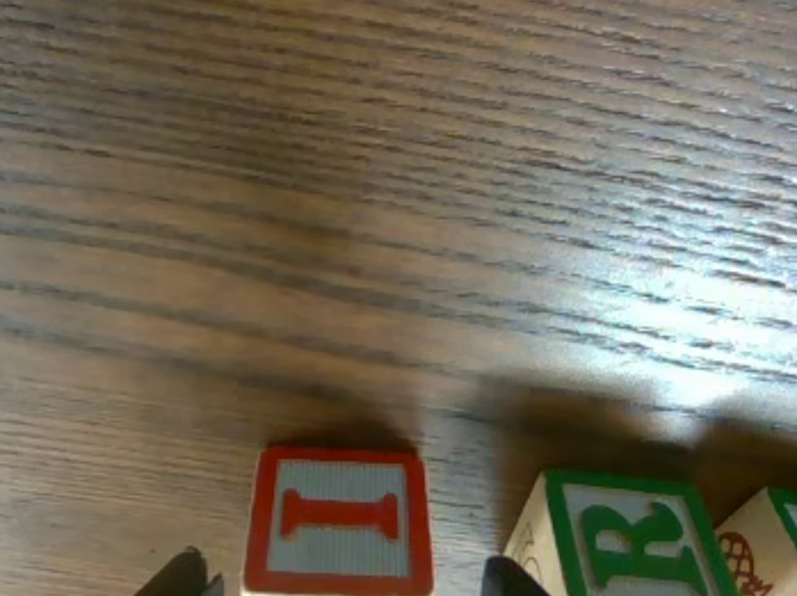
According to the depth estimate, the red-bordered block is 4.8 in from the camera.
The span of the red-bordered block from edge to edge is 1.1 in.
